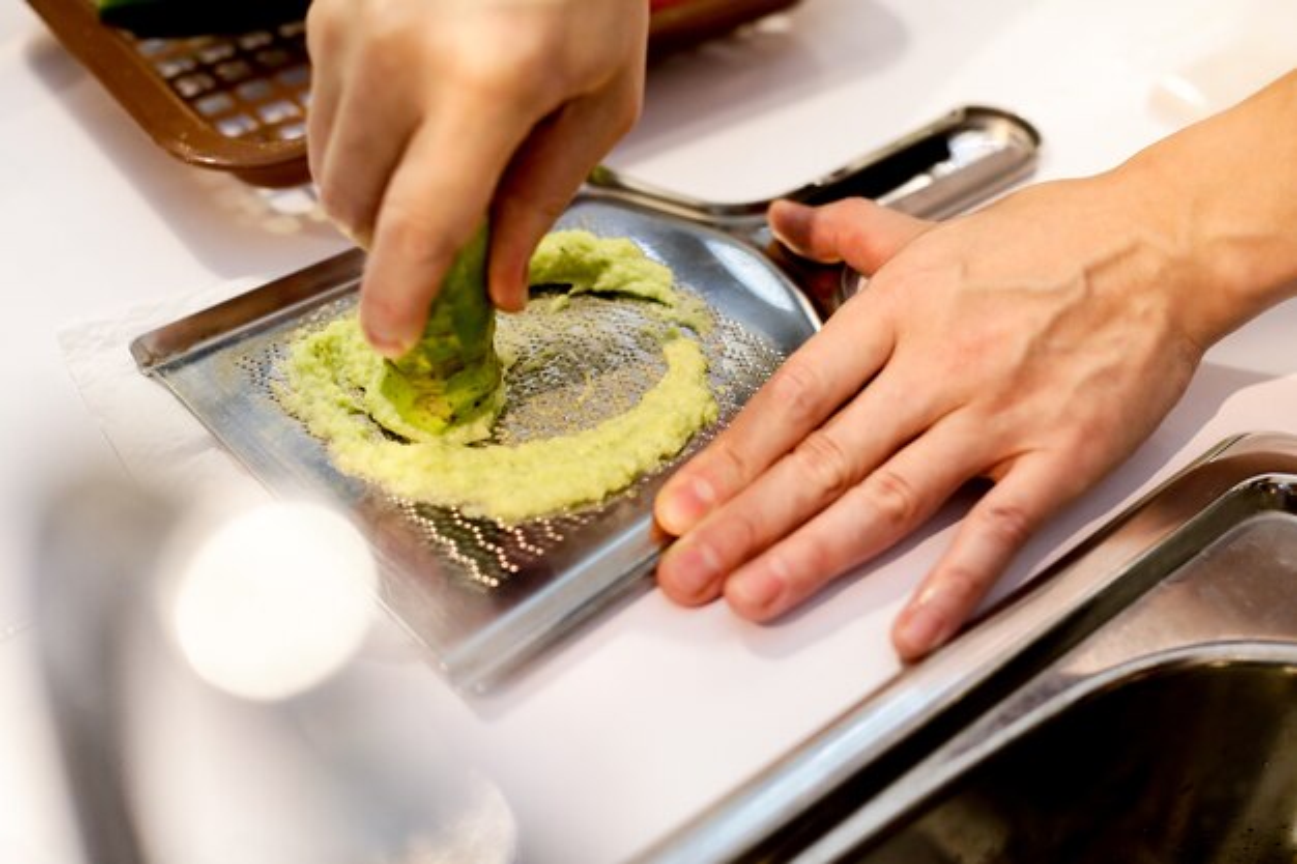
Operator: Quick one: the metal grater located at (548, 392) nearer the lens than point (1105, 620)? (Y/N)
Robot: N
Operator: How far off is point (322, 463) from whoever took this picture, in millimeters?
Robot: about 488 mm
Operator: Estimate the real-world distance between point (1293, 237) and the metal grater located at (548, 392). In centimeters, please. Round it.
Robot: about 21 cm
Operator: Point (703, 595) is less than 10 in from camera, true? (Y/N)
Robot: N
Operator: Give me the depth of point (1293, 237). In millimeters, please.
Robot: about 495 mm
